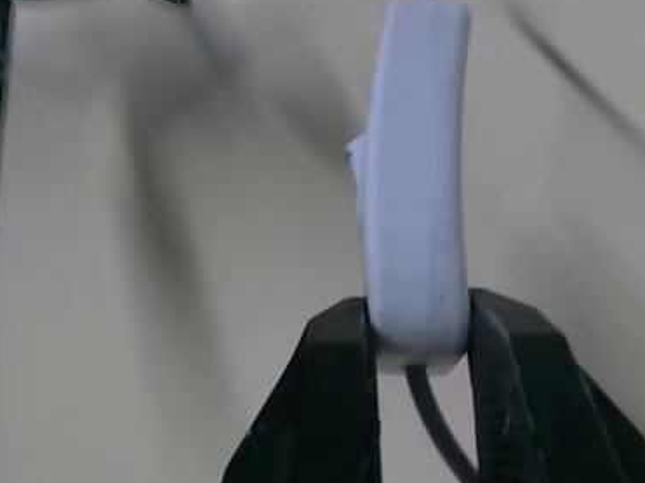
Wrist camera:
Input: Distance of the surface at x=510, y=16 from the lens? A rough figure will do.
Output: 24 centimeters
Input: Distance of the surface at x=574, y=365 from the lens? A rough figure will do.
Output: 7 centimeters
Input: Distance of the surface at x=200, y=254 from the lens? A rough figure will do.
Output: 24 centimeters
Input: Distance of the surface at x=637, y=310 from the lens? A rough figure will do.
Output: 17 centimeters
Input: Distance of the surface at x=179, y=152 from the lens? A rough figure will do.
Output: 27 centimeters
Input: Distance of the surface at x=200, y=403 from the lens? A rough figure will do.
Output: 20 centimeters
